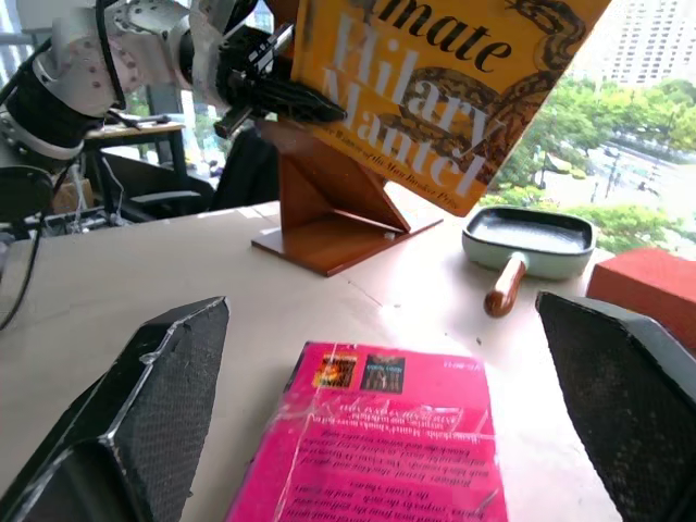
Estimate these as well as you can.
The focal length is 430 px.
1. Compute the depth of pixel (383, 193) in camera coordinates. I need it in cm.
59.0 centimetres
2. What's the depth of the wooden handle at (506, 287) in this frame? I need it in cm.
42.7 centimetres
3. How far is pixel (430, 364) from me, looking through this camera? I need it in cm.
33.3 centimetres
4. From this vantage point, how far off is pixel (604, 404)? I need it in cm.
7.5 centimetres
5. Find the depth of pixel (360, 257). I need it in cm.
58.1 centimetres
6. is pixel (405, 376) more distant from the lens than pixel (273, 237)
Answer yes or no.
no
7. In this picture, how far from the camera is pixel (29, 86)? I need it in cm.
33.8 centimetres
8. For the log: distance between the wooden handle at (506, 287) and pixel (383, 193)? I need it in cm.
22.9 centimetres
